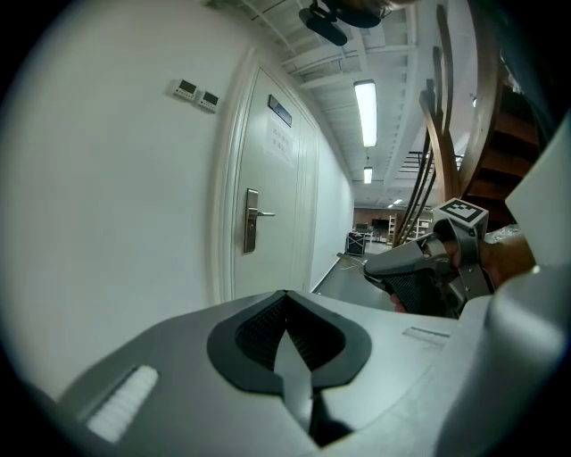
From the camera, how far is the spot at pixel (248,250)? Round it. Reply in plain English.
The spot at pixel (248,250) sits 68 centimetres from the camera.
Tell which is farther away: the spot at pixel (231,157) or the spot at pixel (351,275). Reply in plain English.
When the spot at pixel (231,157) and the spot at pixel (351,275) are compared by camera distance, the farther is the spot at pixel (351,275).
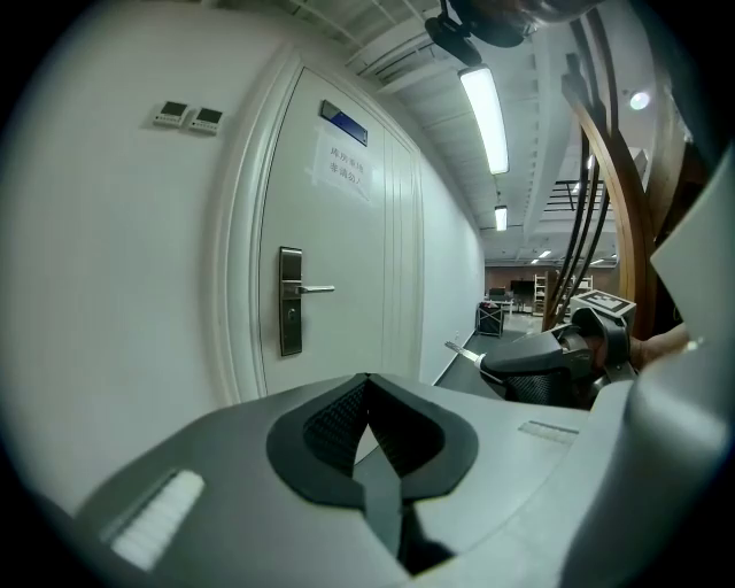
From the camera, how far is the spot at pixel (415,377)? Round it. Reply in plain English.
The spot at pixel (415,377) sits 111 centimetres from the camera.
Tell which is farther away: the spot at pixel (436,258) or the spot at pixel (320,278). Reply in plain English.
When the spot at pixel (436,258) and the spot at pixel (320,278) are compared by camera distance, the farther is the spot at pixel (436,258).
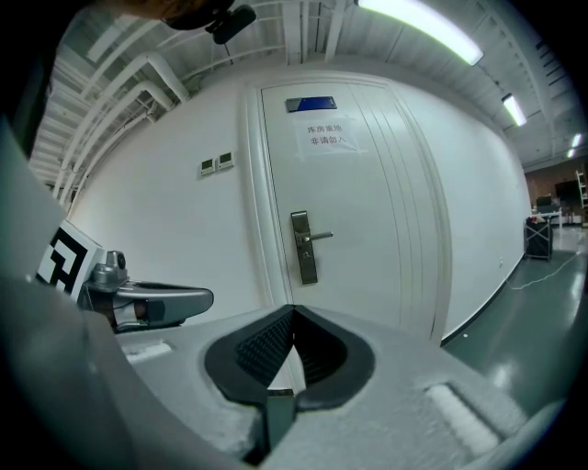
From the camera, how far is the spot at pixel (365,295)? Round it. Reply in plain English.
The spot at pixel (365,295) sits 60 centimetres from the camera.
